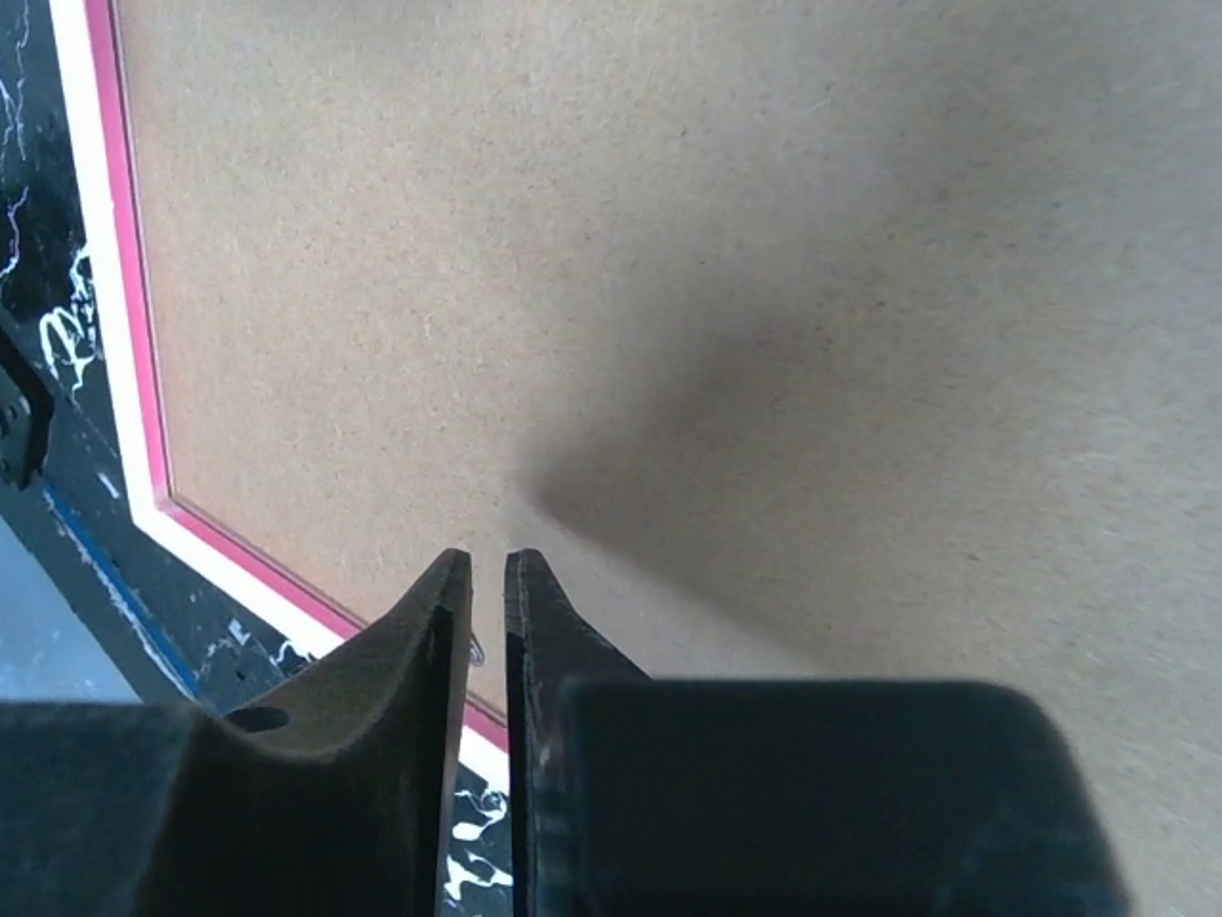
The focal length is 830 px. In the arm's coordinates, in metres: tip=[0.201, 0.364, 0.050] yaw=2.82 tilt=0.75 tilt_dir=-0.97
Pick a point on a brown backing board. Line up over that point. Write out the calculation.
Brown backing board: at (797, 306)
Spot straight below the gripper: (548, 519)
Error right in the image: about 0.043 m
Error up in the image: about 0.050 m
Image right, in the arm's axes = (cos(yaw), sin(yaw)) = (cos(2.82), sin(2.82)) = (-0.949, 0.316)
Image up, in the arm's axes = (-sin(yaw), cos(yaw)) = (-0.316, -0.949)
Move = error right * image right + error up * image up = 0.043 * (-0.949, 0.316) + 0.050 * (-0.316, -0.949) = (-0.057, -0.034) m
Target = tip + move = (0.201, 0.364) + (-0.057, -0.034) = (0.144, 0.330) m
Length of the move = sqrt((-0.057)^2 + (-0.034)^2) = 0.066 m
Lined up before the move (within 0.02 m)? 0.066 >= 0.02, so no
